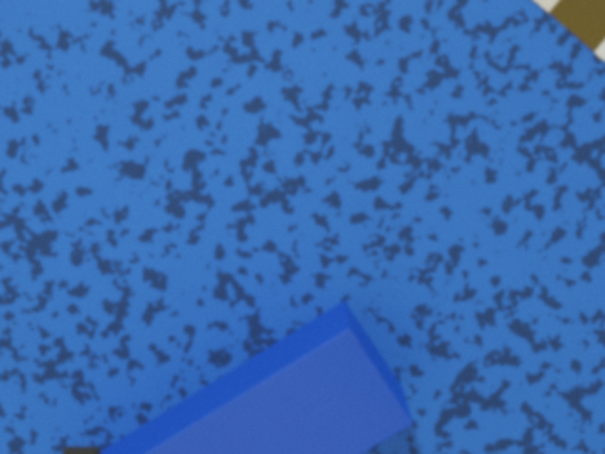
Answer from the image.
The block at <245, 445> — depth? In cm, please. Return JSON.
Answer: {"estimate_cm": 26.3}
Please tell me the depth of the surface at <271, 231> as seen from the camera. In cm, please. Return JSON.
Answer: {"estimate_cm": 28.2}
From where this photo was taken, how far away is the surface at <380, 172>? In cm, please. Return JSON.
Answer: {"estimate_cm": 27.8}
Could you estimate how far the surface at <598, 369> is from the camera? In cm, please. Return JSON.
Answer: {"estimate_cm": 29.1}
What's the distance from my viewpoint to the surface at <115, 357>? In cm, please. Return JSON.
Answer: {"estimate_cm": 29.0}
